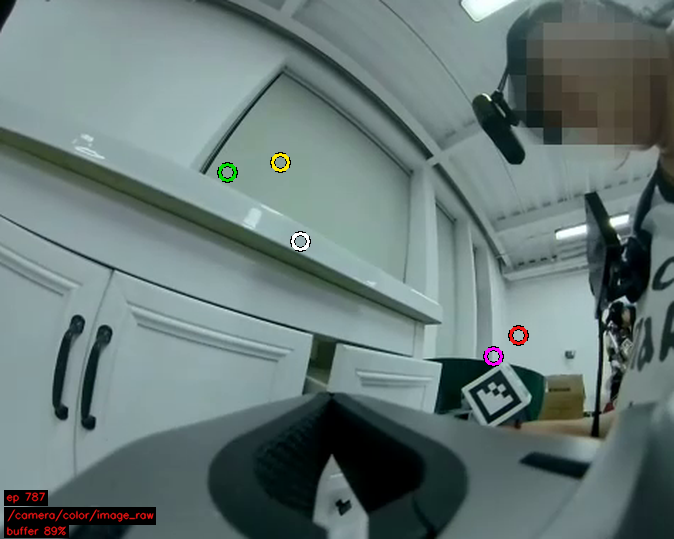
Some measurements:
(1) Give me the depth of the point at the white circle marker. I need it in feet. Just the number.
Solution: 1
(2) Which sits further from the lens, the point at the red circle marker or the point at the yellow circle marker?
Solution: point at the red circle marker
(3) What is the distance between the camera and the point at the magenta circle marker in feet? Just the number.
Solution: 7
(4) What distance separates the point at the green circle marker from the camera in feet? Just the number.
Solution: 3
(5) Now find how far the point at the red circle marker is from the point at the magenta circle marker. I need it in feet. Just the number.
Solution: 4
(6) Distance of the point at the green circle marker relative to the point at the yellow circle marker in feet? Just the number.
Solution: 1
